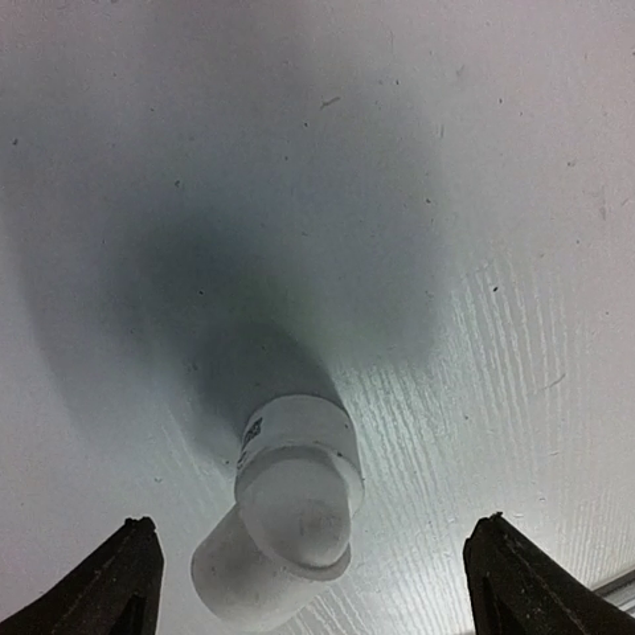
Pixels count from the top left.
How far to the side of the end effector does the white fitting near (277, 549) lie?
1.1 centimetres to the left
